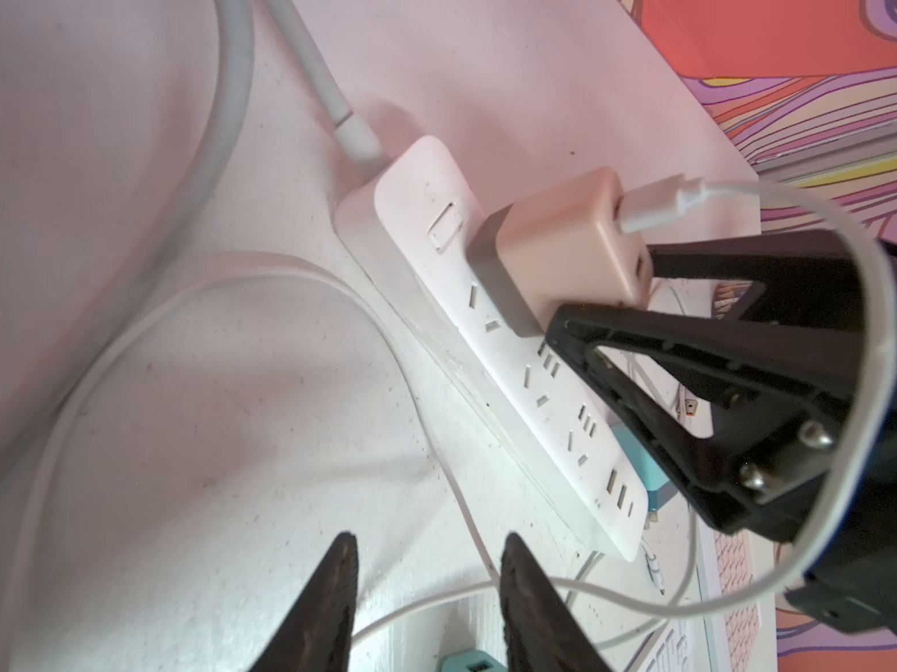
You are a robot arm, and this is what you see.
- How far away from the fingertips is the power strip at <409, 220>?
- Approx. 9.0cm
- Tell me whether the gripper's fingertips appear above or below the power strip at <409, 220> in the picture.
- Below
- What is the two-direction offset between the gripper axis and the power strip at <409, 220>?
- 0.5cm left and 6.4cm up
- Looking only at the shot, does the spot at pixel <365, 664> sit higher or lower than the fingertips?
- Lower
